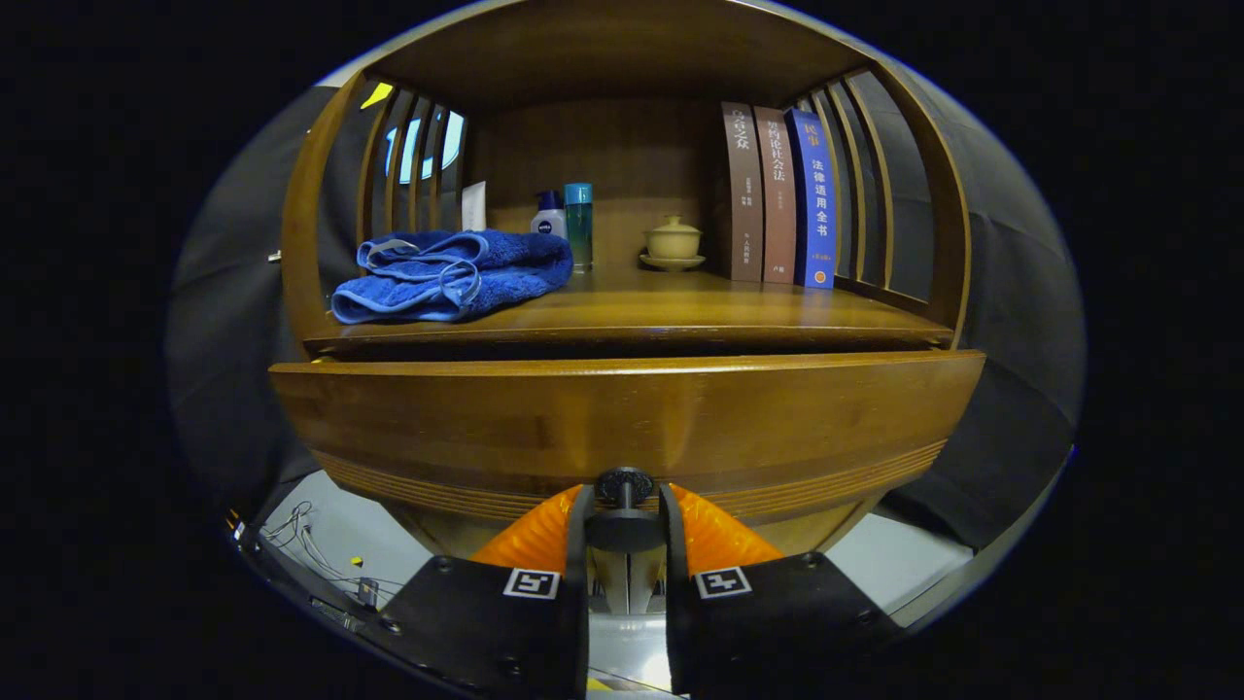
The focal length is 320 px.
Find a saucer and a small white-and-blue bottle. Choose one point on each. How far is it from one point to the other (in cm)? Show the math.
Saucer: at (673, 263), depth ≈ 37.7 cm
Small white-and-blue bottle: at (548, 216), depth ≈ 38.2 cm
Offset in the image plane ≈ 18.6 cm
Depth offset = 38.2 − 37.7 = 0.5 cm
Total distance = √(offset in the image plane² + depth offset²) = √(18.6² + 0.5²) = 18.6 cm
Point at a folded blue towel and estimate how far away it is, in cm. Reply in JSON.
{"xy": [452, 275], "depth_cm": 18.8}
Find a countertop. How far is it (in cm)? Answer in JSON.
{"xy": [680, 311], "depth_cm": 18.2}
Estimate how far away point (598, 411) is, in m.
0.126
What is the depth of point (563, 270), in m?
0.298
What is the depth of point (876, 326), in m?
0.158
